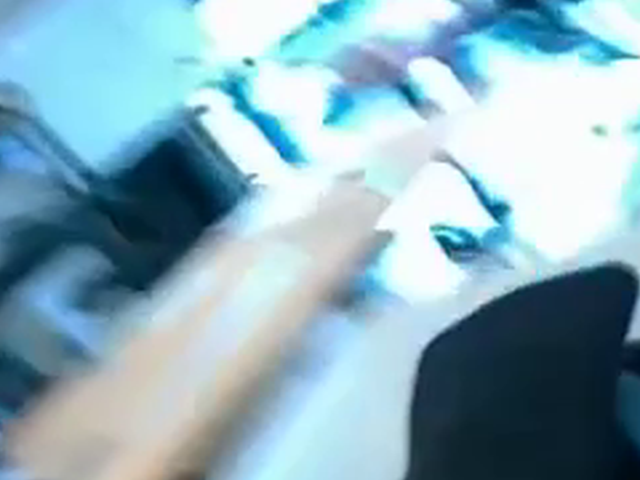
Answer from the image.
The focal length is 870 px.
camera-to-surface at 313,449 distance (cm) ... 44.1
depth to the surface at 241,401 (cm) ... 108.8
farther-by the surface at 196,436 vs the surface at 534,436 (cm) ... 97.1
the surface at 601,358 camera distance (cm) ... 9.2
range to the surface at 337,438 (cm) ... 44.5
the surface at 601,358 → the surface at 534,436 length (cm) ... 1.9
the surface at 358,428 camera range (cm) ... 44.9
